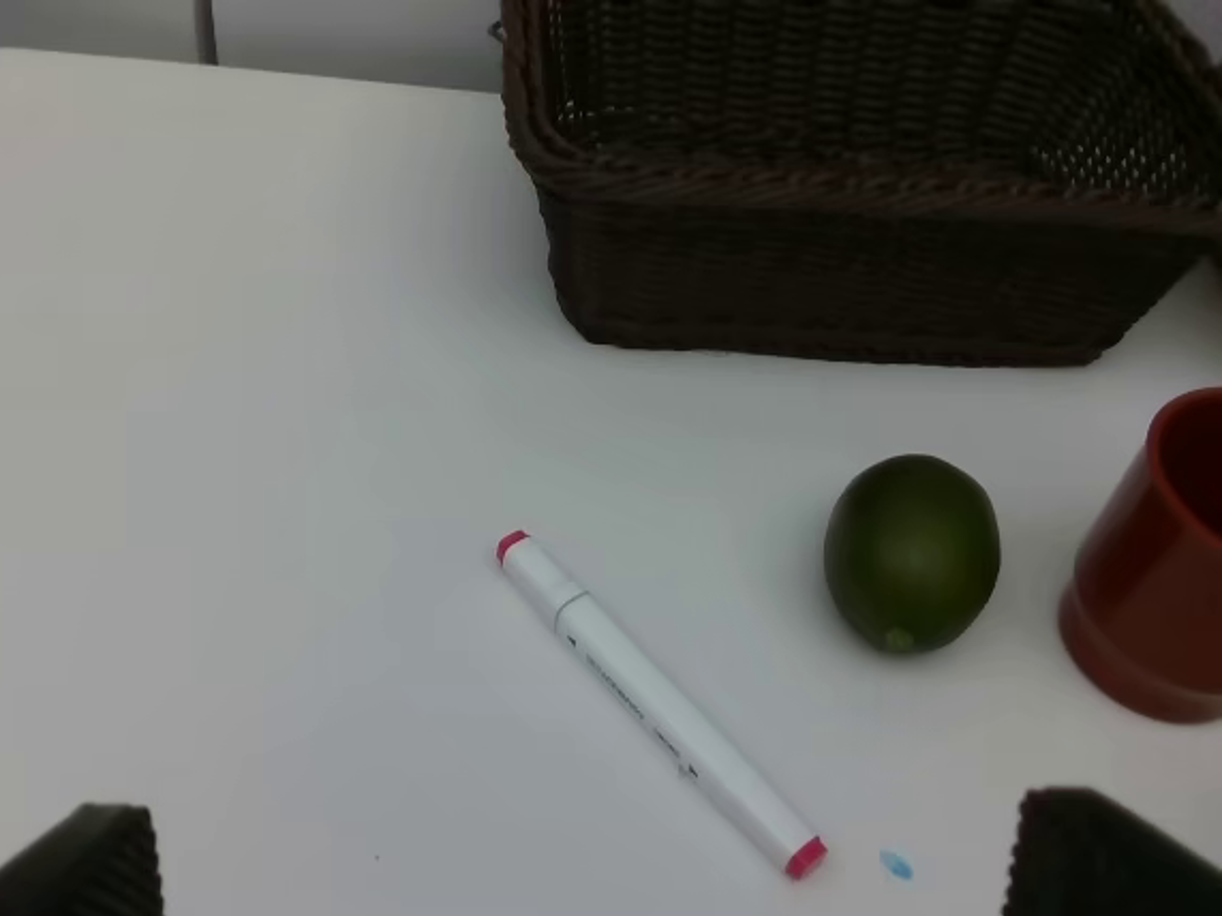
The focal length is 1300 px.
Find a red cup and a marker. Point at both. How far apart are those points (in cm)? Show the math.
Red cup: at (1143, 598), depth ≈ 42.5 cm
Marker: at (711, 760), depth ≈ 43.0 cm
Difference in the image plane ≈ 14.9 cm
Depth difference = 43.0 − 42.5 = 0.5 cm
Total distance = √(difference in the image plane² + depth difference²) = √(14.9² + 0.5²) = 14.9 cm
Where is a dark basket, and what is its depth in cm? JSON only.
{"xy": [839, 180], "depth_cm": 46.5}
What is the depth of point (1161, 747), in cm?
46.7
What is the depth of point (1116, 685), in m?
0.467
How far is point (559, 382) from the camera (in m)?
0.553
